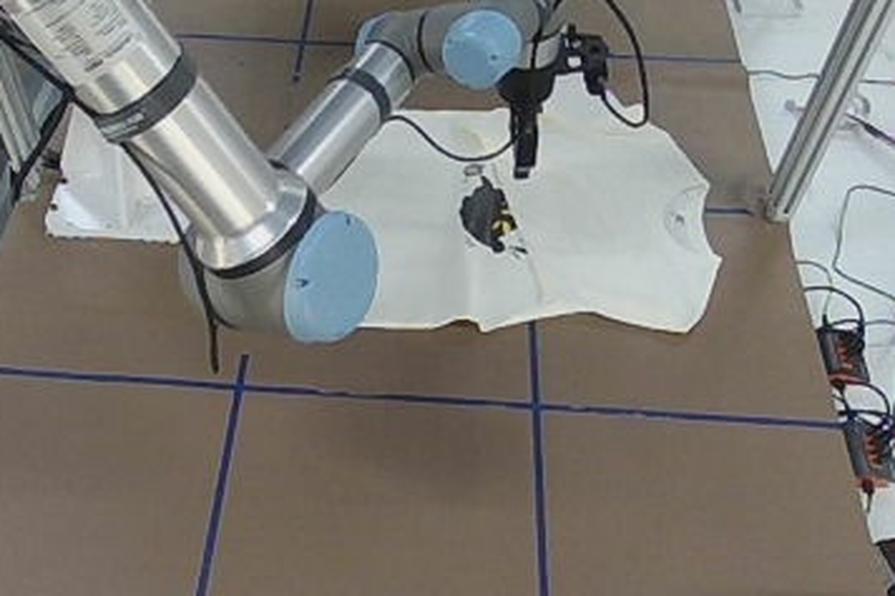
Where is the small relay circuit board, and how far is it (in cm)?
(843, 350), 137.3 cm
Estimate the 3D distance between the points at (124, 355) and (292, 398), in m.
0.25
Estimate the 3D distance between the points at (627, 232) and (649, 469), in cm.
42.0
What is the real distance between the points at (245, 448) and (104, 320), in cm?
30.5
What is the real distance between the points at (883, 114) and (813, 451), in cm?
94.5
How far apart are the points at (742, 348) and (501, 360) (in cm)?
33.9
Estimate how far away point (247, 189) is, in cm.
75.8
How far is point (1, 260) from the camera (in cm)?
138.5
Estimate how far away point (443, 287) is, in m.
1.35
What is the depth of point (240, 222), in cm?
77.5
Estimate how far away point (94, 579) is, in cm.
108.9
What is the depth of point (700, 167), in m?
1.51
